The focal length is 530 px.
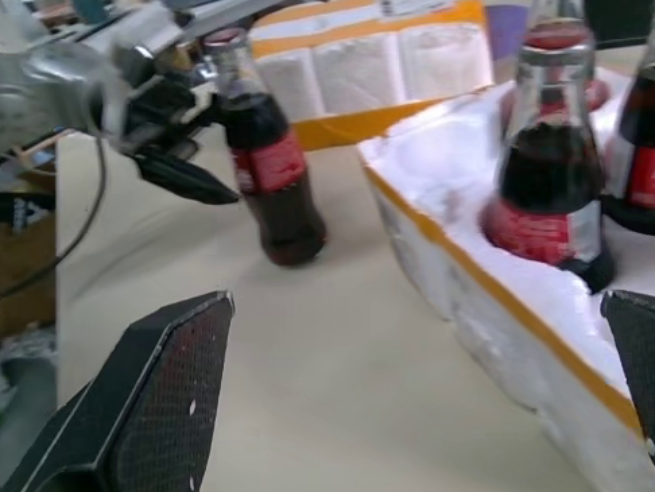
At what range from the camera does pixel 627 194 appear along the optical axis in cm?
27.4

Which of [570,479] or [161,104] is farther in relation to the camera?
[161,104]

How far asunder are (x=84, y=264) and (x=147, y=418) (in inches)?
19.22

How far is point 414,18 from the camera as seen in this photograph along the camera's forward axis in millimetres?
499

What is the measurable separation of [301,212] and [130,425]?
341 millimetres

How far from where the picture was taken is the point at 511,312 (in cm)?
23.1

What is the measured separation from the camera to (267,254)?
414 millimetres

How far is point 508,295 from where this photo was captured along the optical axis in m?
0.225

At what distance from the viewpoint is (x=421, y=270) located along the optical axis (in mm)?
335

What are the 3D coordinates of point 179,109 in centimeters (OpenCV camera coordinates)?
(-10.9, -10.1, 40.3)

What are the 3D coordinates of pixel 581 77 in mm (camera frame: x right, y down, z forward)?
(101, -67, 212)

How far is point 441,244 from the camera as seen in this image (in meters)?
0.278

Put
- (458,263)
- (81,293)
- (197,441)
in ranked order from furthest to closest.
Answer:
(81,293) > (458,263) > (197,441)

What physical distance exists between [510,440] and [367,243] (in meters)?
0.198

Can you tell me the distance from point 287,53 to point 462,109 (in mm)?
205

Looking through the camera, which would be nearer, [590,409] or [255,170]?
[590,409]

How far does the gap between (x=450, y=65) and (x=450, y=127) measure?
173mm

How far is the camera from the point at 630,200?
0.274m

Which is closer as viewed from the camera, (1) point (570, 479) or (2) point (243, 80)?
(1) point (570, 479)

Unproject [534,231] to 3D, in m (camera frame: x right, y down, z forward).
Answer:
(0.096, -0.007, 0.245)

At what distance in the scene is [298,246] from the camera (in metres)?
0.405

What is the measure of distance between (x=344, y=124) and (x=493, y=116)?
20.2 cm

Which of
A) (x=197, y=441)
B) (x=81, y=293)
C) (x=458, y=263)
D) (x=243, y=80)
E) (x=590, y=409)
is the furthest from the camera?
(x=81, y=293)
